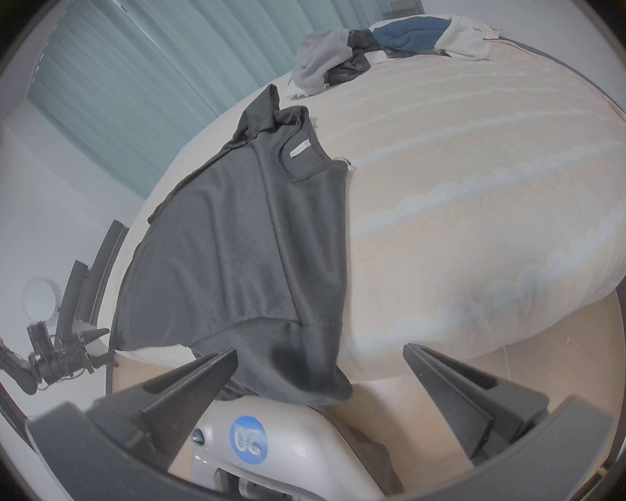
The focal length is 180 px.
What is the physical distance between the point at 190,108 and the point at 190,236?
1716 mm

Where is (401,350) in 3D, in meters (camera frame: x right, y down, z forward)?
(0.052, 0.058, 0.092)

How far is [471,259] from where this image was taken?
0.284 ft

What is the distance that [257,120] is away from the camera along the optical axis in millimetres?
291

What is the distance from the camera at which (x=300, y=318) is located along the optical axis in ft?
0.358

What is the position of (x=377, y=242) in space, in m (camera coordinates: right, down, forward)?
(0.043, -0.006, 0.119)

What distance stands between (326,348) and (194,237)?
0.250m

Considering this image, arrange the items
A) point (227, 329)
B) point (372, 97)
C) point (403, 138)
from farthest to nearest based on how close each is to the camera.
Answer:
point (372, 97) > point (403, 138) > point (227, 329)

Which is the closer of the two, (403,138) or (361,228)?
(361,228)

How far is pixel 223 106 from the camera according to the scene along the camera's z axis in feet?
3.922

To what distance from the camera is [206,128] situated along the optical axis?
103.0 cm

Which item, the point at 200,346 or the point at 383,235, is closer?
the point at 383,235

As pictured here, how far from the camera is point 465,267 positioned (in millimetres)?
86

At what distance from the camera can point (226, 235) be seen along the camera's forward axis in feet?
0.662

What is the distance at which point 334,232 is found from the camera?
130mm

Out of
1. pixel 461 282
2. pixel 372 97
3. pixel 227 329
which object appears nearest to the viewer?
pixel 461 282

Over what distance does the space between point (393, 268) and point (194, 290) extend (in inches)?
8.15

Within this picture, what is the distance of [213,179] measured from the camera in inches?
12.56

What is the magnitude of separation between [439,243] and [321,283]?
7.9 cm

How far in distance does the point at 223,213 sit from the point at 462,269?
0.854ft

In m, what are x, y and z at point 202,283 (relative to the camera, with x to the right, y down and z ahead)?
(-0.124, 0.036, 0.185)

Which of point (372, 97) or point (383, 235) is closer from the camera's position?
point (383, 235)

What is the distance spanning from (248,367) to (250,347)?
0.058ft
